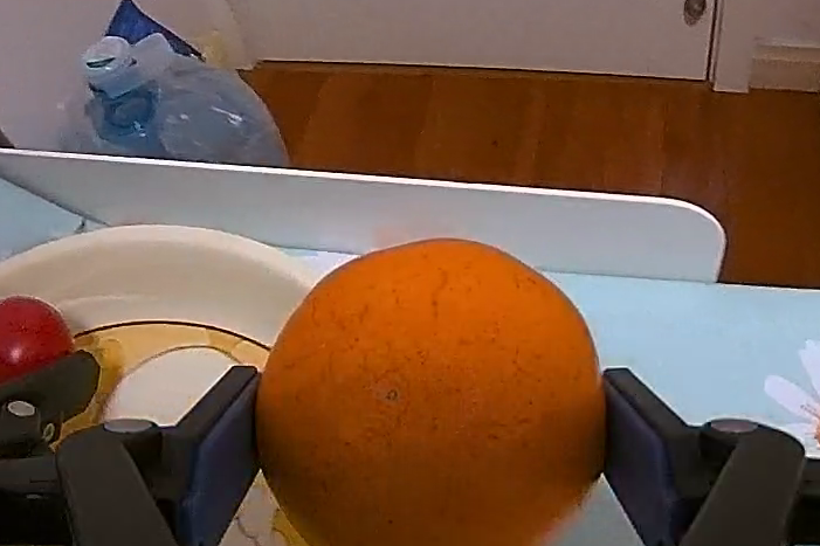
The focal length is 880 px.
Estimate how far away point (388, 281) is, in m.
0.127
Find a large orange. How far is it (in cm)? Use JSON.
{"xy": [427, 400], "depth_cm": 11.5}
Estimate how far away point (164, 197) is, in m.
0.280
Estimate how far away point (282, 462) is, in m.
0.121
